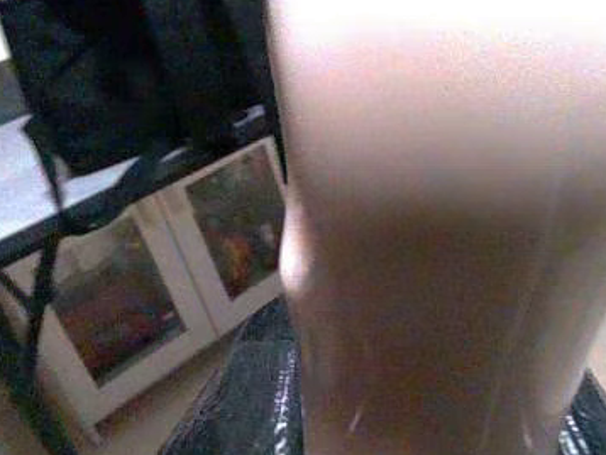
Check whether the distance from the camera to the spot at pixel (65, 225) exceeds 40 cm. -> Yes
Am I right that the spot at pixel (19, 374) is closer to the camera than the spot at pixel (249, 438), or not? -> No
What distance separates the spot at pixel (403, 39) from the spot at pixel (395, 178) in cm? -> 1 cm
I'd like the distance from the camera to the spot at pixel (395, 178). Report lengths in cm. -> 5 cm
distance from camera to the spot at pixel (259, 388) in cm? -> 7 cm
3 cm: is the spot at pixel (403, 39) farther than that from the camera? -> Yes
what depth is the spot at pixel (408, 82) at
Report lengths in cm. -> 5 cm
